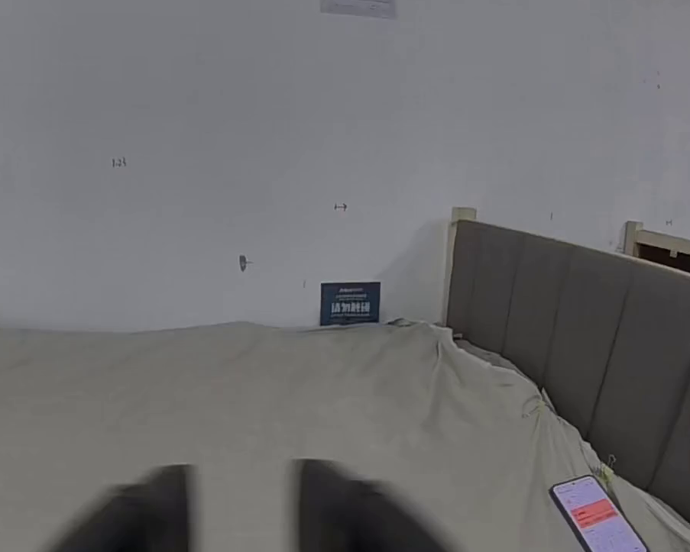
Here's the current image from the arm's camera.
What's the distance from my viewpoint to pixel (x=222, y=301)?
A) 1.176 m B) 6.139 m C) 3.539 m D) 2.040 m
A)
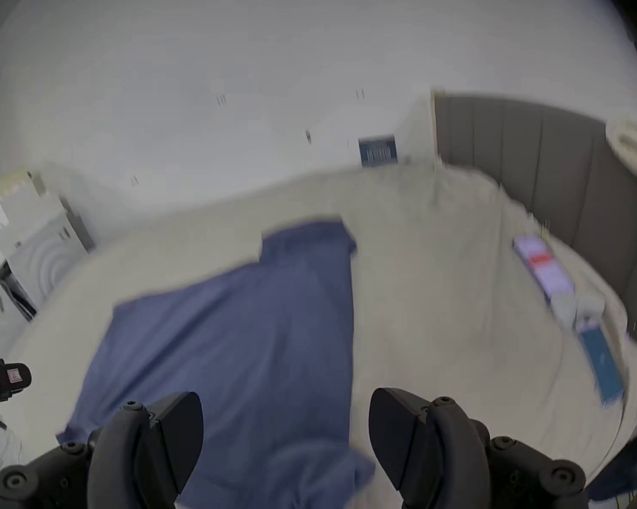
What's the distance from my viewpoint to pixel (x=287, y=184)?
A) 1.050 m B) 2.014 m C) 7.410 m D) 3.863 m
A)
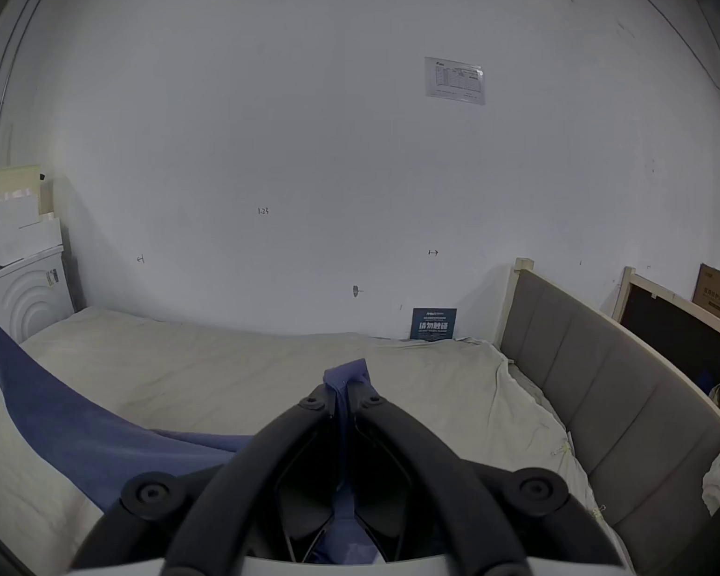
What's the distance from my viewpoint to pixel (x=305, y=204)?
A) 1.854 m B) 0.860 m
B)
